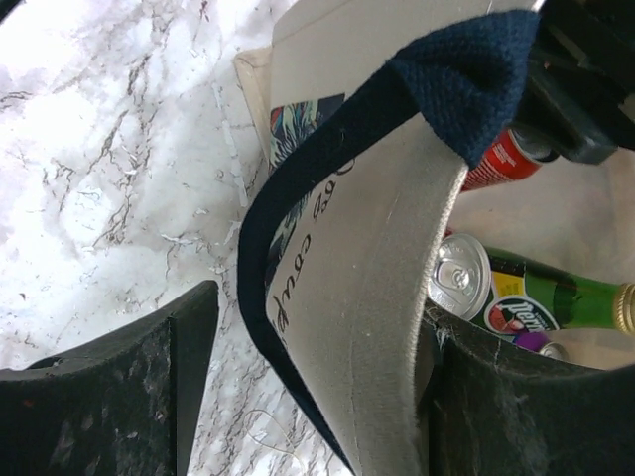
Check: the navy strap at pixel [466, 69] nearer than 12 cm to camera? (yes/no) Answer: Yes.
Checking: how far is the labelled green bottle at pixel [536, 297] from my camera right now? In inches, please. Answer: 9.5 in or so.
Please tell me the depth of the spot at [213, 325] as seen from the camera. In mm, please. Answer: 143 mm.
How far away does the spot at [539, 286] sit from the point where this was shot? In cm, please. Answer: Approximately 24.2 cm.
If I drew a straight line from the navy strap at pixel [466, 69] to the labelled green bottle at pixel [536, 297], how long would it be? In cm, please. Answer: roughly 20.5 cm
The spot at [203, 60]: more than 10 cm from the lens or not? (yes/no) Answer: Yes.
